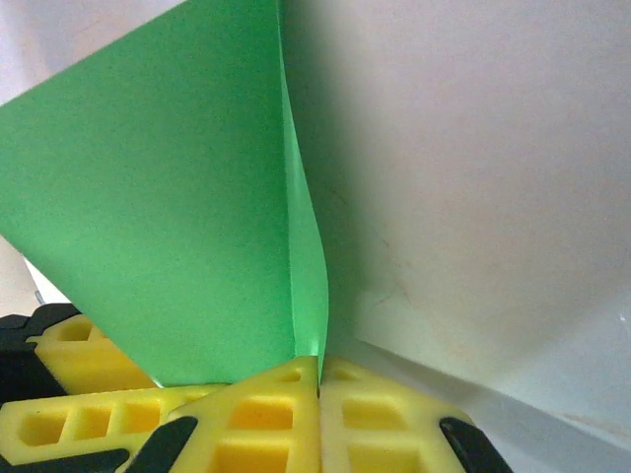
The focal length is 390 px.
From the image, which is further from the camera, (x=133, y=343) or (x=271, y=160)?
(x=133, y=343)

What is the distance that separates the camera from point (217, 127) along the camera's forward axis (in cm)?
8.0

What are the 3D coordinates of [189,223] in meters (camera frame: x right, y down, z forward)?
(-0.028, -0.003, 0.088)

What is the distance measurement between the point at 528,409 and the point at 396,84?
67 mm

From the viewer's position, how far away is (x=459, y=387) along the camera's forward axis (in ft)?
0.280

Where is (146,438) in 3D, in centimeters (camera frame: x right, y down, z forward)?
(-4.5, 5.4, 10.2)

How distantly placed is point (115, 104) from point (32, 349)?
0.301 feet

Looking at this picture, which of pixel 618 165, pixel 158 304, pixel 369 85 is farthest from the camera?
pixel 158 304

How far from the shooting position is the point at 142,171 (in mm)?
82

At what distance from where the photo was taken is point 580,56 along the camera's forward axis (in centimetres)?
5.0

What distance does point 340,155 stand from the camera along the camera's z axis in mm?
83

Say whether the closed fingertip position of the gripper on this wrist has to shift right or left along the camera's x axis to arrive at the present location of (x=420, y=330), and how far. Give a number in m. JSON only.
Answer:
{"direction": "right", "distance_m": 0.023}

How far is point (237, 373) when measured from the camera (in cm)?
11.1

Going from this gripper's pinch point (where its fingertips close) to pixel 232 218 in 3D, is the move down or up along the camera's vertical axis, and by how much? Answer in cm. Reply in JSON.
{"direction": "up", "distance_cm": 3.8}

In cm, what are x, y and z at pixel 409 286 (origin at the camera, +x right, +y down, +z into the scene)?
(2.1, 1.1, 8.4)

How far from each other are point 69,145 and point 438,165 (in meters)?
0.073

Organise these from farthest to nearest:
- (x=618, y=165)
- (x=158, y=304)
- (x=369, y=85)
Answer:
(x=158, y=304)
(x=369, y=85)
(x=618, y=165)

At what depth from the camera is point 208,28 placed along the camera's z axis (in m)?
0.072

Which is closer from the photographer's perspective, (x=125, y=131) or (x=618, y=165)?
(x=618, y=165)

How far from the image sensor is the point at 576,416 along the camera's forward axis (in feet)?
0.226

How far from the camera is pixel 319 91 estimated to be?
0.080 meters

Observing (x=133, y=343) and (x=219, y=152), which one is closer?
(x=219, y=152)

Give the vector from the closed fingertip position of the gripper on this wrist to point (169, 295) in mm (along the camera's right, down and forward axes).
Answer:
(-37, -19, 3)

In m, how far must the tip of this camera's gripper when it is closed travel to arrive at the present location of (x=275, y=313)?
0.019

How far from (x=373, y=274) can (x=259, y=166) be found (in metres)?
0.035

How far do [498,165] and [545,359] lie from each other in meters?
0.036

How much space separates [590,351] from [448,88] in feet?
0.161
